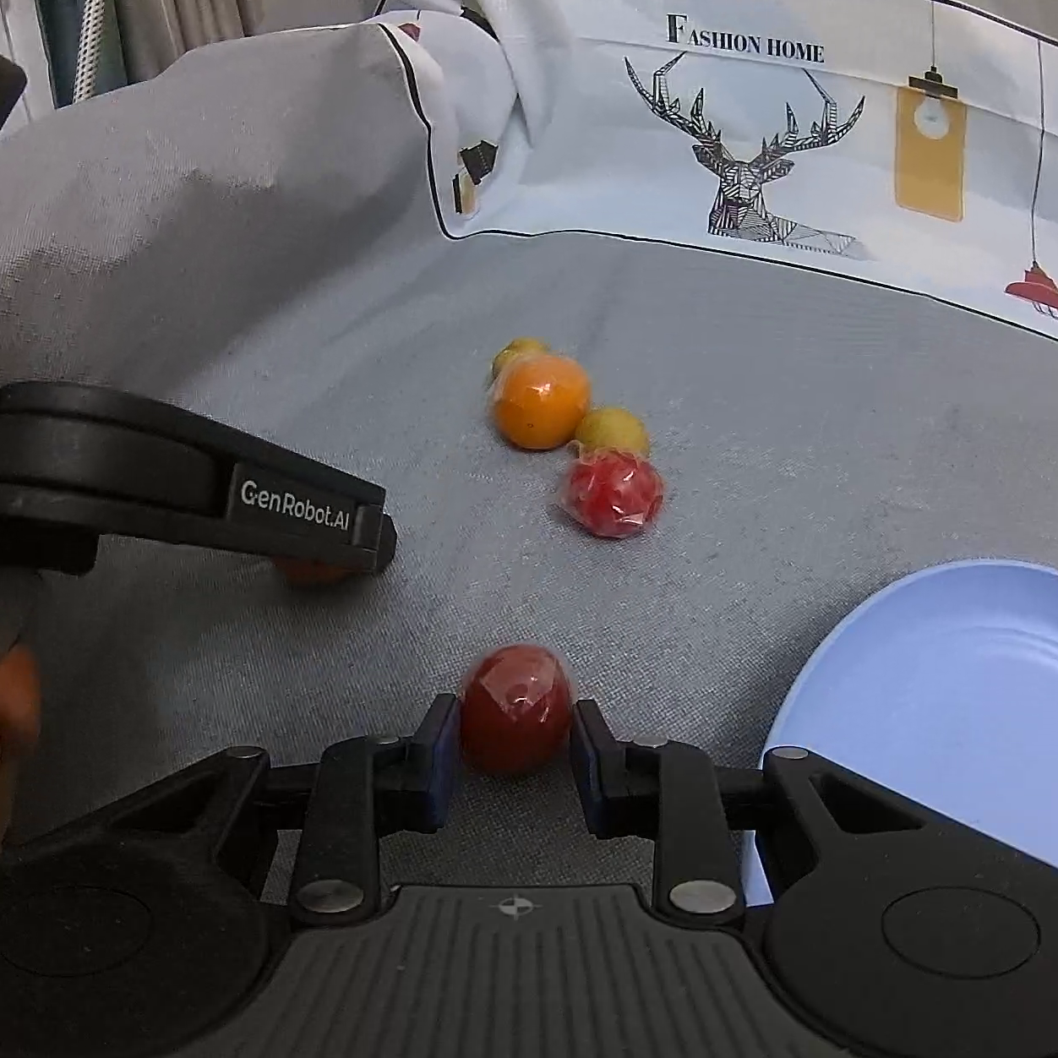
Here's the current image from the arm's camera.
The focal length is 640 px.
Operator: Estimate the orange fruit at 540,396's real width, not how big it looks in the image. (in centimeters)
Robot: About 3.8cm.
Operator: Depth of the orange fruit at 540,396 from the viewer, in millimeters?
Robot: Looks like 234mm.
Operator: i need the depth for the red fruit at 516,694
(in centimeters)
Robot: Approximately 13.8cm.
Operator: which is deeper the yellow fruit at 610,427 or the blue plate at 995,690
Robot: The yellow fruit is farther.
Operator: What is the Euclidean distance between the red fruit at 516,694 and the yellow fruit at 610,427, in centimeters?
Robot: It comes to 12.4cm.
